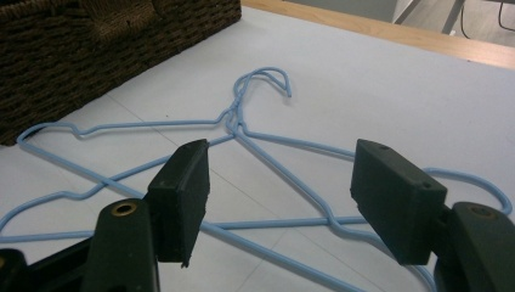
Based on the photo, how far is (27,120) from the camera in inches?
11.16

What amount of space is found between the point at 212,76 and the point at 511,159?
1.025 feet

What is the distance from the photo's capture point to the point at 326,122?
0.27 meters

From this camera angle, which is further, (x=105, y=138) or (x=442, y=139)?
(x=105, y=138)

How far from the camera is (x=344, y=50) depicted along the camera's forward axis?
0.35 metres

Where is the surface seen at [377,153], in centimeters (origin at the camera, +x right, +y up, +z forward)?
(4.0, -0.3, 8.8)

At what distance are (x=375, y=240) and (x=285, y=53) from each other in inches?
10.50

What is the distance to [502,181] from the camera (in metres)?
0.20

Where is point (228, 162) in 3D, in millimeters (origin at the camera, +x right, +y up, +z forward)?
(-26, -16, 243)

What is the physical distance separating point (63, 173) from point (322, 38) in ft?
1.17

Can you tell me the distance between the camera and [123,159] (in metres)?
0.26

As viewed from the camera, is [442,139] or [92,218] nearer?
[92,218]

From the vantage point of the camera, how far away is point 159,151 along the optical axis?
260 mm

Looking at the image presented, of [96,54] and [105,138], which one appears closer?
[105,138]

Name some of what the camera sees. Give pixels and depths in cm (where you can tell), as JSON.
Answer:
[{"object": "basket", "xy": [91, 37], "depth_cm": 29.0}, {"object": "crossed hangers", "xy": [235, 116]}]

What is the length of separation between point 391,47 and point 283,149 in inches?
8.96

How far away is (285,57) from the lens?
0.35 metres

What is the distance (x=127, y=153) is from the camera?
0.26m
